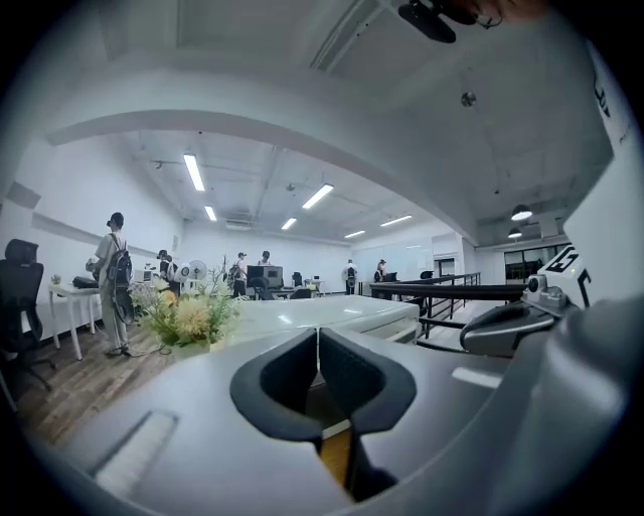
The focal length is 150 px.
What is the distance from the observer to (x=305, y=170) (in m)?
3.285

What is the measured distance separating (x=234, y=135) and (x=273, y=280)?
100.46 inches

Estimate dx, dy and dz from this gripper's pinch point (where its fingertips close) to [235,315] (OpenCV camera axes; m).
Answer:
(-0.138, 0.042, 0.104)

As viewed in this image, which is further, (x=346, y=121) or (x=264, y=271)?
(x=264, y=271)

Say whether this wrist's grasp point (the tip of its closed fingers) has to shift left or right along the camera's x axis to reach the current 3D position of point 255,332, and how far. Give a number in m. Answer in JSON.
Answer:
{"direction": "left", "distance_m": 0.094}

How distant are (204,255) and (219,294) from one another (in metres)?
5.730

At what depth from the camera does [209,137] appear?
1949mm

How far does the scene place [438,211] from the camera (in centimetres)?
221.6

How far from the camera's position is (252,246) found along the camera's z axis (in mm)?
5232

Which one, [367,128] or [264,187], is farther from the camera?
[264,187]

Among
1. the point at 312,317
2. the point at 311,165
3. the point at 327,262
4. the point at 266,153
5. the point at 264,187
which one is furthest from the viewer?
the point at 327,262

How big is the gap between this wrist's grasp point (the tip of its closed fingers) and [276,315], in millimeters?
183

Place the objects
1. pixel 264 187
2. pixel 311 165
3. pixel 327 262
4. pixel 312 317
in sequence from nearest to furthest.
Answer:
pixel 312 317
pixel 311 165
pixel 264 187
pixel 327 262

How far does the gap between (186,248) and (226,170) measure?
128.01 inches

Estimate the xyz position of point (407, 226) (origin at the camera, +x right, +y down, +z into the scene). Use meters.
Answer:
(3.304, -1.091, 5.117)

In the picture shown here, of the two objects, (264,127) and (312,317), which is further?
(264,127)

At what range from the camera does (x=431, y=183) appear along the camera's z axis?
80.61 inches

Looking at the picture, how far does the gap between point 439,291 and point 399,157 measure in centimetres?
174.0

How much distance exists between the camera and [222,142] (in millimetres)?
2147

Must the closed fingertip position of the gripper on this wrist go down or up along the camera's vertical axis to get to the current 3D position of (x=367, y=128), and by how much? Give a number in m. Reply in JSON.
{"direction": "up", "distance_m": 1.493}

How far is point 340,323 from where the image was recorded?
9.13 inches

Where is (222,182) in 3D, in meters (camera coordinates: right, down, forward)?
(-2.508, -1.914, 3.386)

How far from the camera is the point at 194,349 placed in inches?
6.87

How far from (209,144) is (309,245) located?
455.1cm

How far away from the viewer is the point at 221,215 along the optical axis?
15.952 ft

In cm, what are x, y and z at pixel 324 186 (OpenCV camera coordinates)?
(12.5, -136.4, 285.6)

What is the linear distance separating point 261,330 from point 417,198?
8.046 feet
